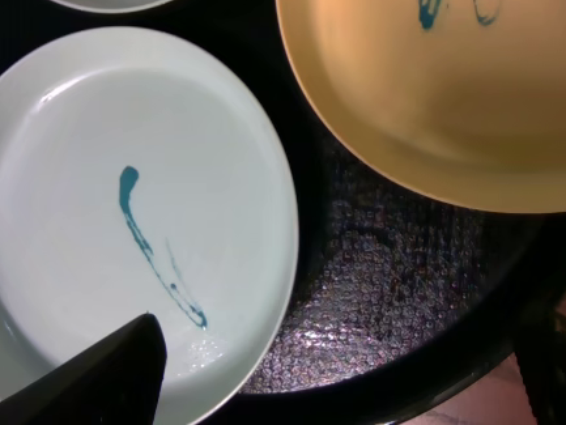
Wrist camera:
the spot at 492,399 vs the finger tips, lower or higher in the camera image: Lower.
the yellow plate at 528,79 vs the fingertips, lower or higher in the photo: Higher.
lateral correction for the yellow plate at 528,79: Right.
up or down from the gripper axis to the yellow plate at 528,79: Up.
